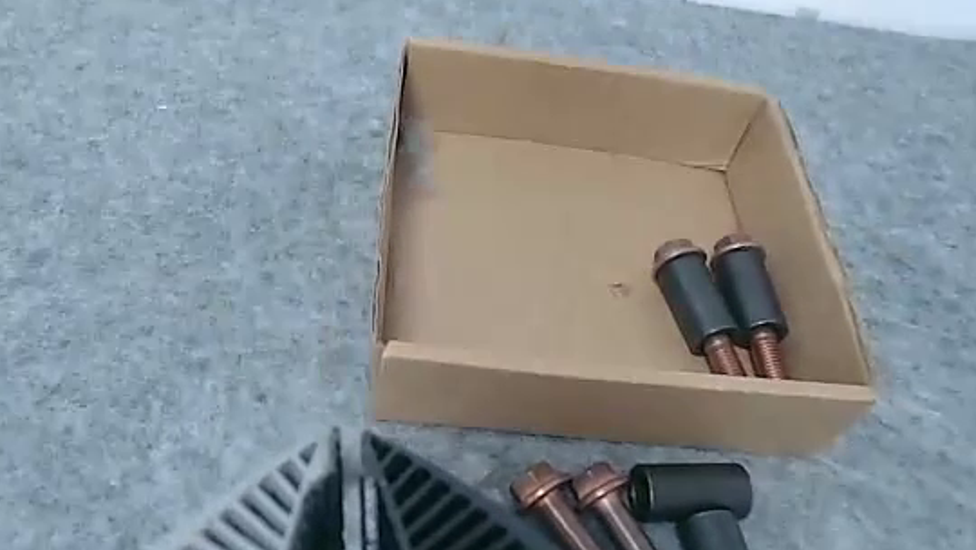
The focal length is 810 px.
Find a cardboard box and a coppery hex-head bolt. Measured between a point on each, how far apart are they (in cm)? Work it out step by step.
Cardboard box: pixel (539, 172), depth ≈ 33.8 cm
Coppery hex-head bolt: pixel (705, 321), depth ≈ 28.5 cm
Difference in the image plane ≈ 8.0 cm
Depth difference = 33.8 - 28.5 = 5.3 cm
Total distance = √(difference in the image plane² + depth difference²) = √(8.0² + 5.3²) = 9.6 cm
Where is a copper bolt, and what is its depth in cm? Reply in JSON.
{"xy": [597, 487], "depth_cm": 24.1}
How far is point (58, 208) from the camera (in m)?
0.30
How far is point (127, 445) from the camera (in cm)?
24.5
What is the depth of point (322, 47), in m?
0.38
